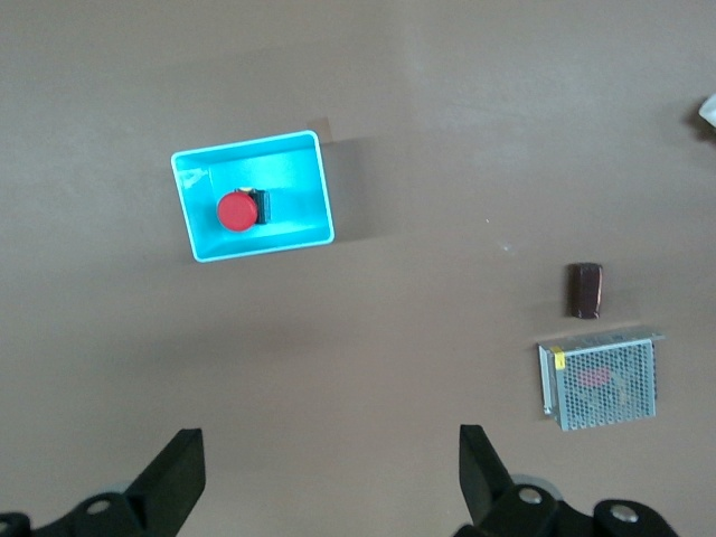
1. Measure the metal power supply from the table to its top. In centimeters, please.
3.2 cm
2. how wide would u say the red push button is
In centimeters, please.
3.7 cm
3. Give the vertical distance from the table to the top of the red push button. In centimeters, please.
7.8 cm
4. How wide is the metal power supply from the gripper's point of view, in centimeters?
12.4 cm
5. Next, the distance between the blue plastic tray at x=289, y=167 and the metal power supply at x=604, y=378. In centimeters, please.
43.2 cm
